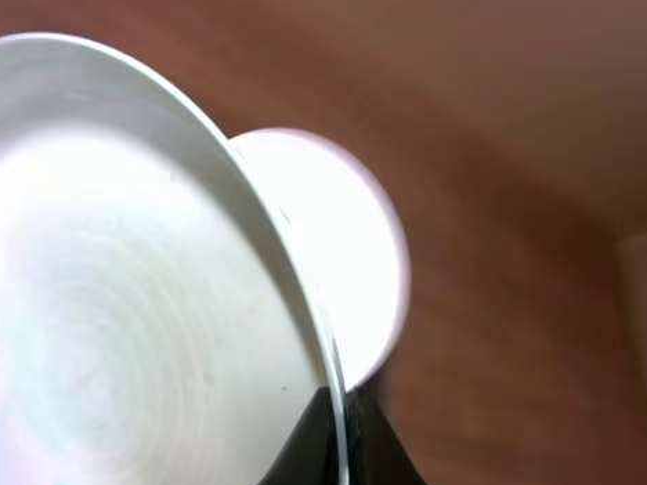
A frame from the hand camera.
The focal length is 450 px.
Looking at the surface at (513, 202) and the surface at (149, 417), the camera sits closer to the surface at (149, 417).
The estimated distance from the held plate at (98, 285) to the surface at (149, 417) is 4.1 centimetres.
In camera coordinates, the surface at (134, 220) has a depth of 12.4 centimetres.
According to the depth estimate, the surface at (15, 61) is 12.2 centimetres from the camera.
